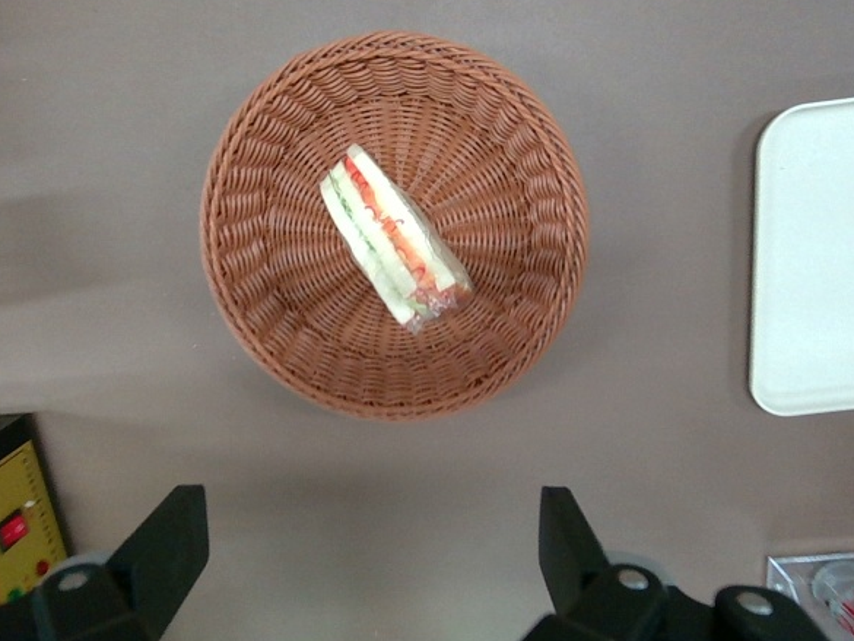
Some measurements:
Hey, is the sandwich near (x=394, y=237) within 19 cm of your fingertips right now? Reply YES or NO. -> NO.
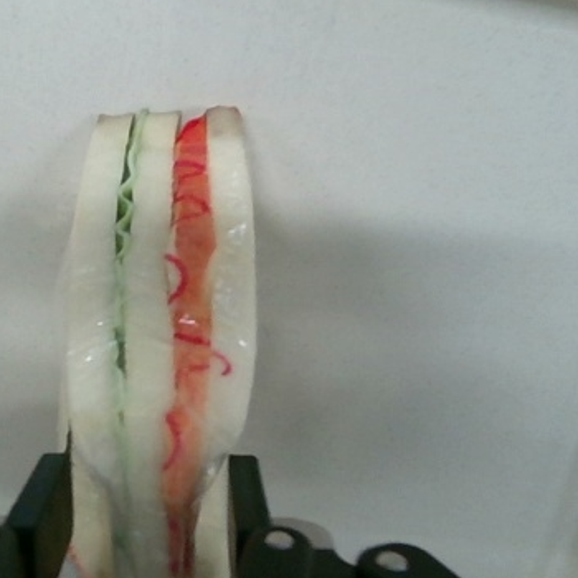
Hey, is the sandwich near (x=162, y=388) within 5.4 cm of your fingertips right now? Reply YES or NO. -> YES.
